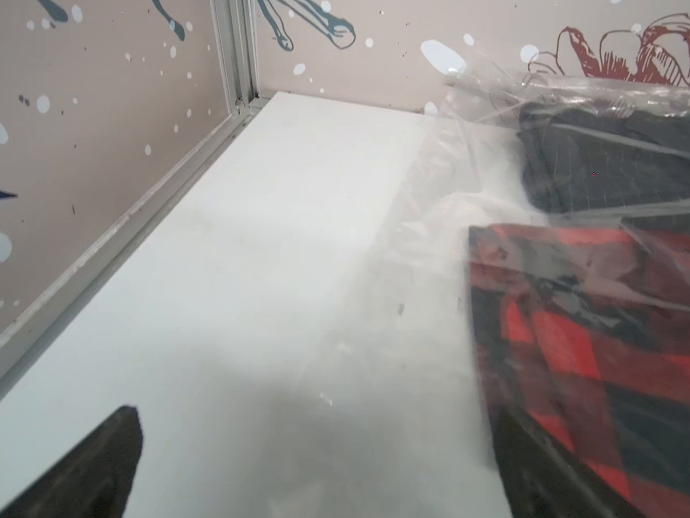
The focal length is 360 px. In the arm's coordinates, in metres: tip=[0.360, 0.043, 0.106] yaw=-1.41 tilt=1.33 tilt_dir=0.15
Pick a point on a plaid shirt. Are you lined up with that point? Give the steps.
Plaid shirt: at (649, 339)
Where the gripper would land if lowered vertically: (309, 514)
Error right in the image ≈ 0.187 m
Error up in the image ≈ 0.068 m
Image right, in the arm's axes = (cos(yaw), sin(yaw)) = (cos(-1.41), sin(-1.41)) = (0.160, -0.987)
Image up, in the arm's axes = (-sin(yaw), cos(yaw)) = (0.987, 0.160)
Move = error right × image right + error up × image up = 0.187 × (0.160, -0.987) + 0.068 × (0.987, 0.160) = (0.097, -0.174) m
Target = tip + move = (0.360, 0.043) + (0.097, -0.174) = (0.457, -0.131) m
Length of the move = √(0.097² + (-0.174)²) = 0.199 m
Lined up (within 0.02 m)? 0.199 ≥ 0.02, so no
